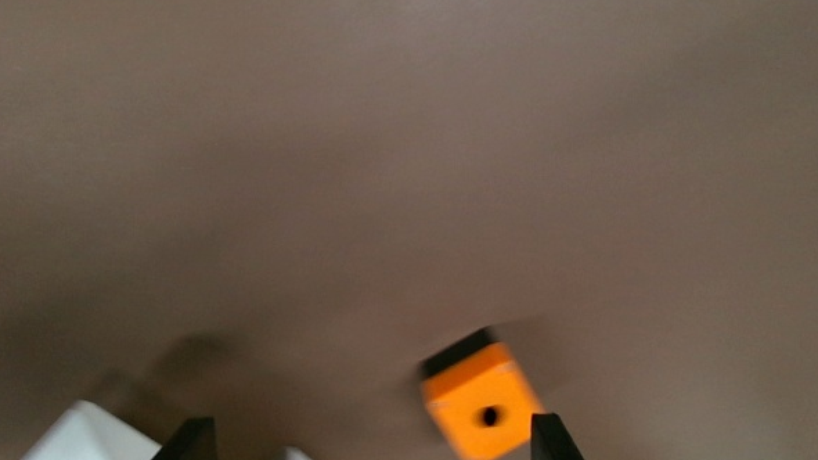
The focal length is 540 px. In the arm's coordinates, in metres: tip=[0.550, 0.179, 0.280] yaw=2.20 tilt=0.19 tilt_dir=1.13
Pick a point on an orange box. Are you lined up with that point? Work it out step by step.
Orange box: at (480, 399)
Spot straight below the gripper: (360, 206)
Offset right in the picture ≈ 0.091 m
Offset up in the picture ≈ -0.150 m
Picture right, in the arm's axes = (cos(yaw), sin(yaw)) = (cos(2.20), sin(2.20)) = (-0.589, 0.808)
Picture up, in the arm's axes = (-sin(yaw), cos(yaw)) = (-0.808, -0.589)
Move = offset right * picture right + offset up * picture up = 0.091 * (-0.589, 0.808) + (-0.150) * (-0.808, -0.589) = (0.068, 0.162) m
Target = tip + move = (0.550, 0.179) + (0.068, 0.162) = (0.618, 0.341) m
Distance to move = sqrt(0.068^2 + 0.162^2) = 0.176 m
Lined up (within 0.02 m)? 0.176 >= 0.02, so no
